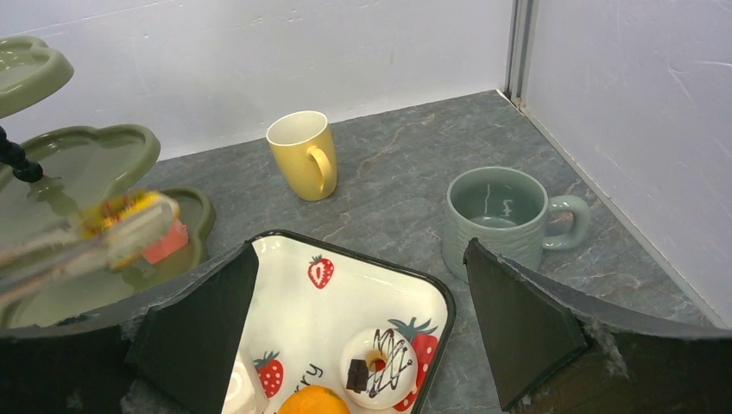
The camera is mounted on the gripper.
lens-to-white donut at (377,344) distance ... 31.6 centimeters
L/R of the white donut at (377,344) w.r.t. gripper ... right
